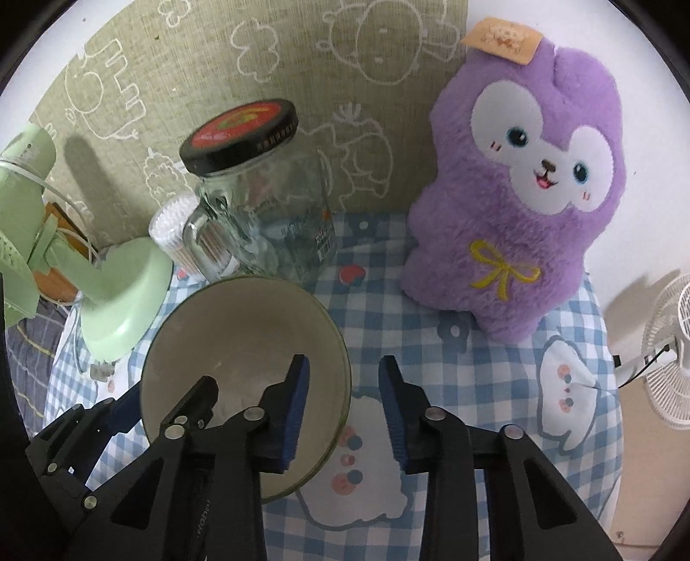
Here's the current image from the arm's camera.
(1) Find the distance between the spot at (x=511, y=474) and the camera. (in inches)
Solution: around 1.9 inches
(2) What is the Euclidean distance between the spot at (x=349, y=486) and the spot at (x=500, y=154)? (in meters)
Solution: around 0.213 meters
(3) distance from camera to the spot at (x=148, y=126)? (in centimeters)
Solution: around 15.8 centimeters
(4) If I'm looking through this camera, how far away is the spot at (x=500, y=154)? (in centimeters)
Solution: around 10.2 centimeters
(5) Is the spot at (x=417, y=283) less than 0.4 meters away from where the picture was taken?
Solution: yes
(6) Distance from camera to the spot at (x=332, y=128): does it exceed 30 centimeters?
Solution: no
